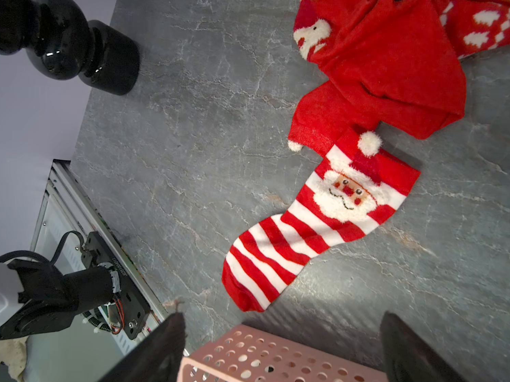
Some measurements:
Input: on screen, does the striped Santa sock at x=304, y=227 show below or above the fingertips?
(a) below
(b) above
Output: (b)
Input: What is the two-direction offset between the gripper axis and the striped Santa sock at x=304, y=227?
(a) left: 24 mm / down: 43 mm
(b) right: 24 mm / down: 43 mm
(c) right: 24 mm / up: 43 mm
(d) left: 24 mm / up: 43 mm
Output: (b)
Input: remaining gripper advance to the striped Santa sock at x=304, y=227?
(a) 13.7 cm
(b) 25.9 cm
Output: (a)
